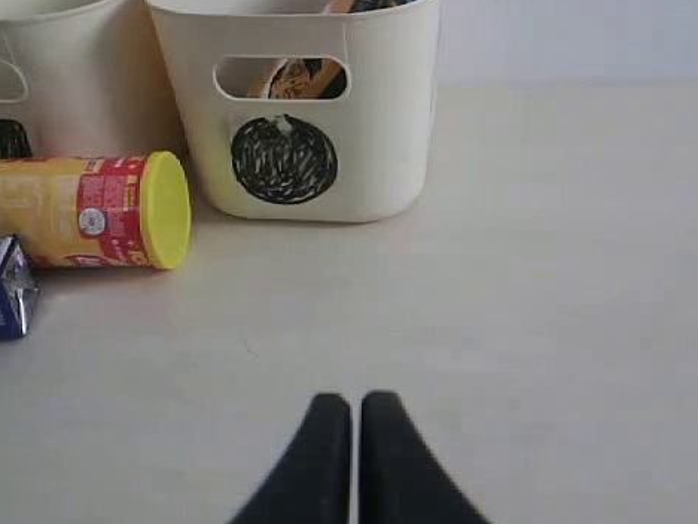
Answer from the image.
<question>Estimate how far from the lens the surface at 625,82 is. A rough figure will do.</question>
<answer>64 centimetres from the camera.</answer>
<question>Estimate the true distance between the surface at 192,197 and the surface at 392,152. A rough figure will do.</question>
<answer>It comes to 16 centimetres.</answer>
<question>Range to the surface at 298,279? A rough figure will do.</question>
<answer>Looks like 44 centimetres.</answer>
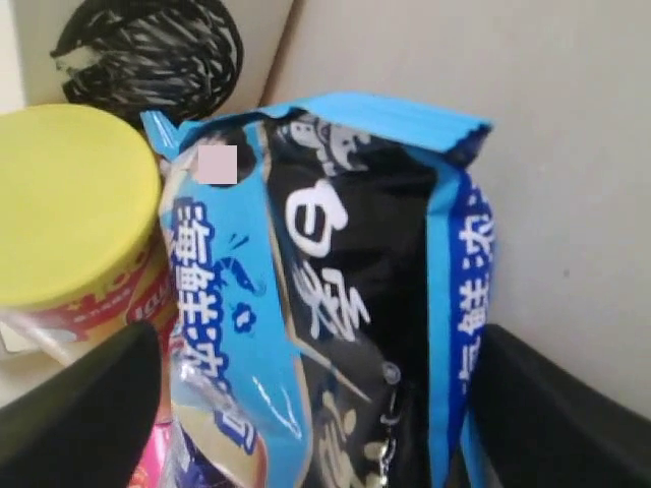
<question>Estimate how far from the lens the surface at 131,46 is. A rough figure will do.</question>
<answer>17 centimetres from the camera.</answer>
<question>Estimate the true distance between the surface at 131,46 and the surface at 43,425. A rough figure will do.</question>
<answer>It comes to 14 centimetres.</answer>
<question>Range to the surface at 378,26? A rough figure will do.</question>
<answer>Looks like 15 centimetres.</answer>
